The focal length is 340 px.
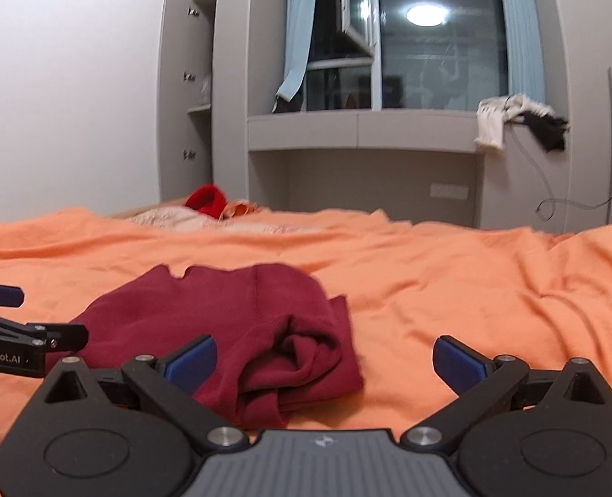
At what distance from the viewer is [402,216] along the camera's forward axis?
221.3 cm

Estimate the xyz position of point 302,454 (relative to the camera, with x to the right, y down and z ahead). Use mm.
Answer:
(-1, 37, 53)

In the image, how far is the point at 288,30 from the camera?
6.858ft

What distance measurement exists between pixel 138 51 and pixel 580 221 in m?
2.700

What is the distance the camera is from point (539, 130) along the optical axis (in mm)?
1286

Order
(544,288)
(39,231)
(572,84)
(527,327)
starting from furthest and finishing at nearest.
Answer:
(572,84), (39,231), (544,288), (527,327)

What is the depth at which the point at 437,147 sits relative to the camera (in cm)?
155.7

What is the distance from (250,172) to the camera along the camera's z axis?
2.036m

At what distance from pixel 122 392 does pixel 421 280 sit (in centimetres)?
39.4

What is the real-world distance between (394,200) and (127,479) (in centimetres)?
228.8

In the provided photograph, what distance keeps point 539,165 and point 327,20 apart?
1905 mm

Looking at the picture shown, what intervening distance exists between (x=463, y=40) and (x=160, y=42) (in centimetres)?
217.6

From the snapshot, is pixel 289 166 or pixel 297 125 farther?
pixel 289 166

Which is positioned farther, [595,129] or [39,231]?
[595,129]

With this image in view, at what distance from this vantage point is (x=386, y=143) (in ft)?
5.445

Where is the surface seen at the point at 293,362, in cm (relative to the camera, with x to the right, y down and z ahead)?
(-0.9, 7.9, 22.5)

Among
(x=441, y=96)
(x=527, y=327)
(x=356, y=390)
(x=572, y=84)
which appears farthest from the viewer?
(x=441, y=96)

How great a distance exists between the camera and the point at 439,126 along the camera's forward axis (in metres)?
1.524

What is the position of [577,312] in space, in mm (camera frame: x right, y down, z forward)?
(262, 61, 246)

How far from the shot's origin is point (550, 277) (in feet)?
1.164

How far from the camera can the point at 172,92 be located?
78.39 inches

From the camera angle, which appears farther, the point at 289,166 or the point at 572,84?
the point at 289,166

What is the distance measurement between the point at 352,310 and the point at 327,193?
2069 millimetres
